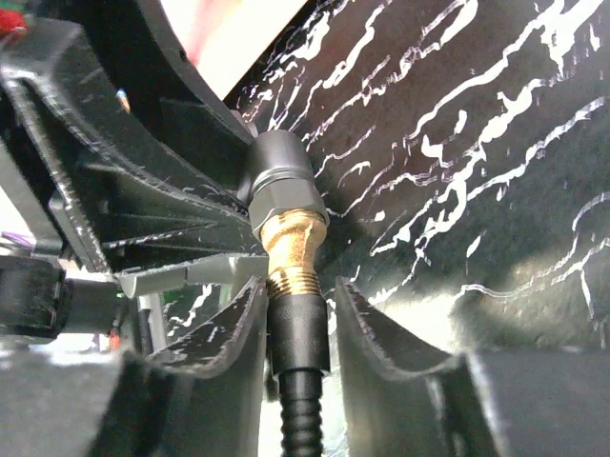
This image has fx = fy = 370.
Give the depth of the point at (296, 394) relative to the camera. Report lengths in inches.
The point at (296, 394) appears at a camera distance of 4.6 inches.

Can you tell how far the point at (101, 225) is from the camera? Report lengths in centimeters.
The distance from the camera to the point at (101, 225) is 13.9 centimeters.

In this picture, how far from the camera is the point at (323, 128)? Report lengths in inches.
The distance from the camera to the point at (323, 128) is 10.9 inches.

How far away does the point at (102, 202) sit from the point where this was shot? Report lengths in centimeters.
The estimated depth of the point at (102, 202) from the camera is 13.7 centimeters.

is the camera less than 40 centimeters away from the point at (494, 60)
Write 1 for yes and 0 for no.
1

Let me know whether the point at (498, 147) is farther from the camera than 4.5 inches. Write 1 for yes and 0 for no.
1

